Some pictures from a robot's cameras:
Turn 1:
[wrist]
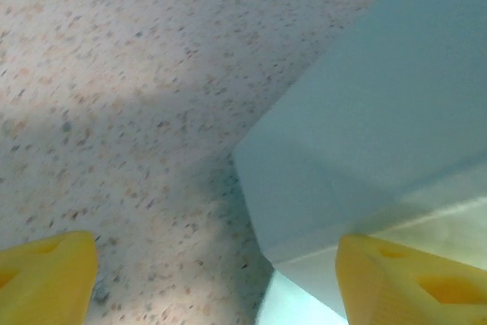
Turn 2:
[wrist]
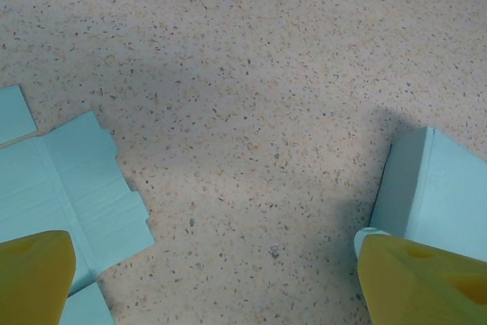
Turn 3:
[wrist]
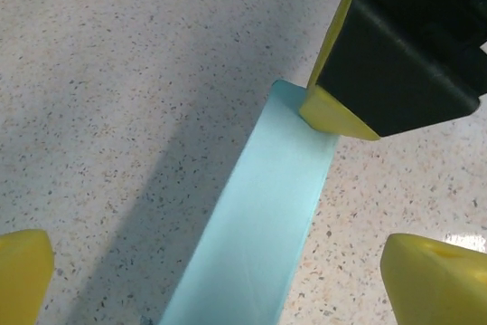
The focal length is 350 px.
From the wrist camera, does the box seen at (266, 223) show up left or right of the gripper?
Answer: Right.
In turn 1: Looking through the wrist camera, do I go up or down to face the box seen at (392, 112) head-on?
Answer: Up.
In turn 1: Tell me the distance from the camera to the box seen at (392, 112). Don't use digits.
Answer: Eight centimetres.
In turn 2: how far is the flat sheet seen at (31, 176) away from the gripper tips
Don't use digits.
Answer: Seventeen centimetres.
